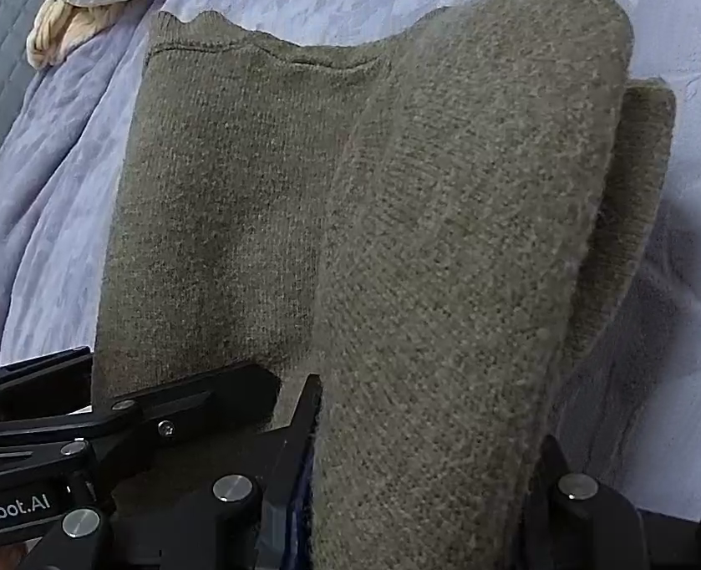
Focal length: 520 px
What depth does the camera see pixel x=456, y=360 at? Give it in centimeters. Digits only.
7.4

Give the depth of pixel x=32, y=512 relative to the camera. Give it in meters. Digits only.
0.099

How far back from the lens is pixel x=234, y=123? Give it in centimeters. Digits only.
18.4

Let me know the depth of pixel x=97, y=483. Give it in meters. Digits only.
0.112

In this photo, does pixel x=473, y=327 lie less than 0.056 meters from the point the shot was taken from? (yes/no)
No.

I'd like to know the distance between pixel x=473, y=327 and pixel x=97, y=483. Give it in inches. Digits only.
4.0

